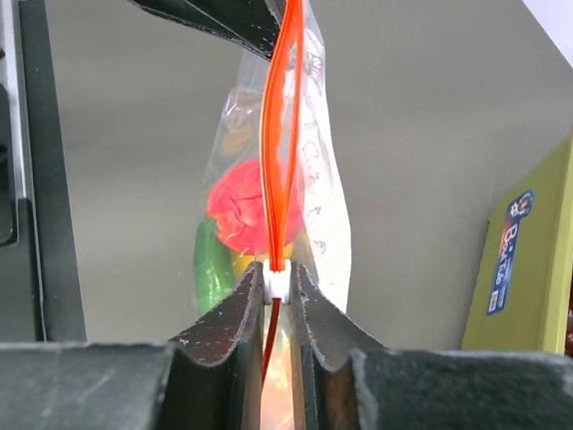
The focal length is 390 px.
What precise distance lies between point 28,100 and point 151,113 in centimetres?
14.0

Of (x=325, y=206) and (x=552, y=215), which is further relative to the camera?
(x=552, y=215)

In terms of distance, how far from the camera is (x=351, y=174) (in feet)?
1.488

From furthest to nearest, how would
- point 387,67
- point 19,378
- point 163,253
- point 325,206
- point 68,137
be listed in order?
1. point 387,67
2. point 68,137
3. point 163,253
4. point 325,206
5. point 19,378

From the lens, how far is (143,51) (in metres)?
0.493

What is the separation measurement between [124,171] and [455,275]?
374mm

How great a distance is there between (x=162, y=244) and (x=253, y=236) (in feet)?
0.623

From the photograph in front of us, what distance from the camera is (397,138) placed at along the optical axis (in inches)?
18.97

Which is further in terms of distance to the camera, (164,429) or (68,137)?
(68,137)

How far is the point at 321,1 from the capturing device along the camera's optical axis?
56.9 cm

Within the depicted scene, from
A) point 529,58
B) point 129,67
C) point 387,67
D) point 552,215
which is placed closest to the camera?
point 552,215

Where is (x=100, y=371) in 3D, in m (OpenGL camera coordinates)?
(-0.016, -0.013, -0.033)

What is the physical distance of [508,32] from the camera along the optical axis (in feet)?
1.934

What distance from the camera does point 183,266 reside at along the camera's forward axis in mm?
388

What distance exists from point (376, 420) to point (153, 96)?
1.608 ft

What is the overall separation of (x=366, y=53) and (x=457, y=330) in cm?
37.4

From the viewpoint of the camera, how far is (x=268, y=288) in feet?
0.427

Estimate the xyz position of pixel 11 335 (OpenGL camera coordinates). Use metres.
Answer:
(-0.242, -0.106, -0.340)

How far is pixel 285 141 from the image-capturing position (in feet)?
0.482

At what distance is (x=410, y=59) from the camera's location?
0.541 meters

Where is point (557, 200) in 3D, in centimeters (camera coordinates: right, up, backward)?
(20.7, 1.1, -29.4)

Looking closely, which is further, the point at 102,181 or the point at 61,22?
the point at 61,22

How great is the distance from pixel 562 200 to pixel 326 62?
343 millimetres
